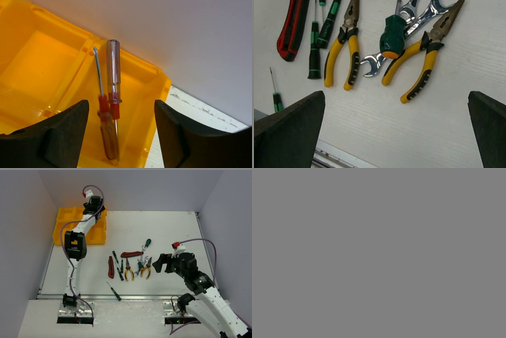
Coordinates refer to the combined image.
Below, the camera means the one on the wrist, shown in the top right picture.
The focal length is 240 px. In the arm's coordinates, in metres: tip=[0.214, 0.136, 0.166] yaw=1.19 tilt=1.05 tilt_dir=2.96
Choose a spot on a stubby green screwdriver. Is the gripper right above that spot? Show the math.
Stubby green screwdriver: pixel (394, 34)
Spot straight below the gripper: (443, 100)
Error right in the image ≈ -0.055 m
Error up in the image ≈ 0.087 m
Image right, in the arm's axes = (cos(yaw), sin(yaw)) = (cos(1.19), sin(1.19)) = (0.372, 0.928)
Image up, in the arm's axes = (-sin(yaw), cos(yaw)) = (-0.928, 0.372)
Move = error right · image right + error up · image up = -0.055 · (0.372, 0.928) + 0.087 · (-0.928, 0.372) = (-0.101, -0.019) m
Target = tip + move = (0.214, 0.136) + (-0.101, -0.019) = (0.113, 0.117) m
Length of the move = √((-0.101)² + (-0.019)²) = 0.103 m
Lined up (within 0.02 m)? 0.103 ≥ 0.02, so no
